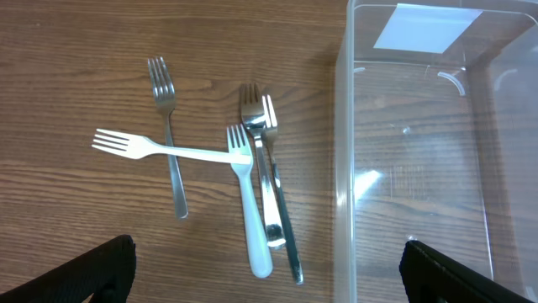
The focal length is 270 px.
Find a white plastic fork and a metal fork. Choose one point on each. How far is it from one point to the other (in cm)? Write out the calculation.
White plastic fork: at (133, 146), depth: about 30.5 cm
Metal fork: at (253, 114), depth: about 30.8 cm
Difference in the image plane: about 14.0 cm
Depth difference = 30.8 - 30.5 = 0.3 cm
Total distance = sqrt(difference in the image plane^2 + depth difference^2) = sqrt(14.0^2 + 0.3^2) = 14.0 cm
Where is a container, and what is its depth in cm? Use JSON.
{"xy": [435, 84], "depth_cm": 32.8}
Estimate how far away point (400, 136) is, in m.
0.31
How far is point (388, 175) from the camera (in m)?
0.30
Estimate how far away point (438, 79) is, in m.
0.33
